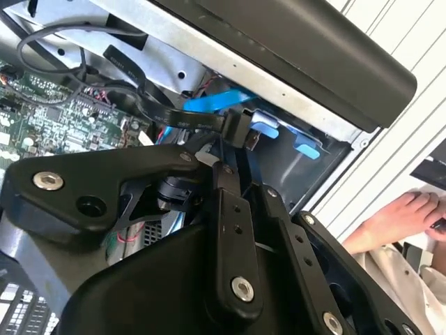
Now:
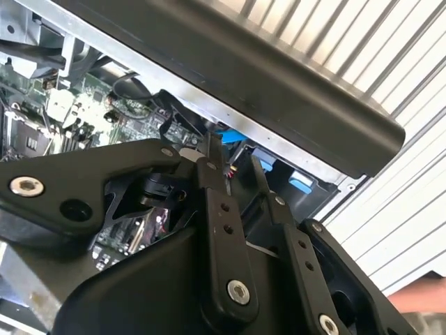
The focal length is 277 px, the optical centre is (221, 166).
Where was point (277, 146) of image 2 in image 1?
[291, 103]
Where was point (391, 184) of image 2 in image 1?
hidden
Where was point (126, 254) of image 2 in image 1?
hidden
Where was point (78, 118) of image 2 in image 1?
out of view
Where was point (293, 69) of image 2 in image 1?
[312, 1]
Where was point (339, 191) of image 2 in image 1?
[352, 149]
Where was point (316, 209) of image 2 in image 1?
[321, 175]
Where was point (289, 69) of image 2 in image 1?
[309, 1]
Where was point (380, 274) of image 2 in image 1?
hidden
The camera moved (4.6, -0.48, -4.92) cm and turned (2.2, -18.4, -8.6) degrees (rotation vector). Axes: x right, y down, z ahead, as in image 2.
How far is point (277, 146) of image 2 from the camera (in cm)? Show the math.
Match in image 1: (291, 103)
Lens distortion: small
Without the rotation = (291, 103) rotated by (-2.2, 18.4, 8.6) degrees = (406, 125)
Shift in x = 406 - 277 = 129 px
Pixels from centre = 406 - 221 = 185 px
Depth = (focal length * move right - pixels from centre * move ahead) / shift = (277 * 4.6 - 185 * (-4.92)) / 129 = (1274.2 - (-910.2)) / 129 = 2184.4 / 129 = 16.9 cm
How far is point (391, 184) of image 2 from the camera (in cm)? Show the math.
Match in image 1: hidden, so can't triangulate
Estimated depth: about 35.0 cm
